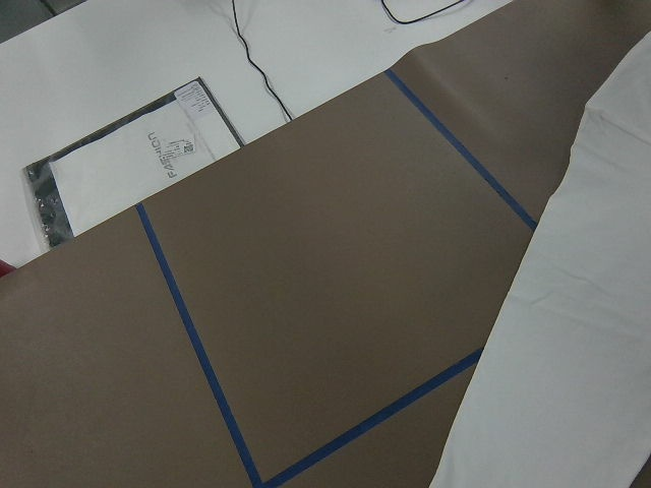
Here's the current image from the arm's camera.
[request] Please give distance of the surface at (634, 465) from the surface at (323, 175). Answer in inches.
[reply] Approximately 17.7 in.
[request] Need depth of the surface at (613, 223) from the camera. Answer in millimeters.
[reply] About 530 mm from the camera.
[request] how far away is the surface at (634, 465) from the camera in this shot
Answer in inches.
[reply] About 16.7 in.
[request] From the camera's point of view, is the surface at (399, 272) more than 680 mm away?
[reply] no
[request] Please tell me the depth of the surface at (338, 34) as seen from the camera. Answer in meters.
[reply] 0.886 m or so.
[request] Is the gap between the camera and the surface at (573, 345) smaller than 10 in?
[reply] no
